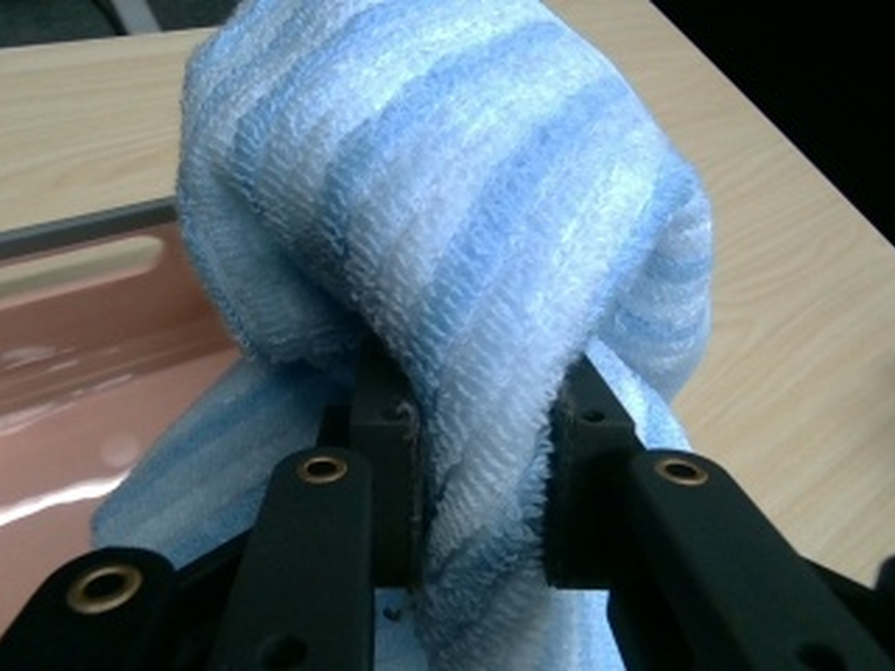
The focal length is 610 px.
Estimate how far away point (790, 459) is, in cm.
37.6
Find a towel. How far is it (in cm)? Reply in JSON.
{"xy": [462, 239], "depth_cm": 8.4}
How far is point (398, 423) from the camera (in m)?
0.08
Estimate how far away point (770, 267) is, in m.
0.47
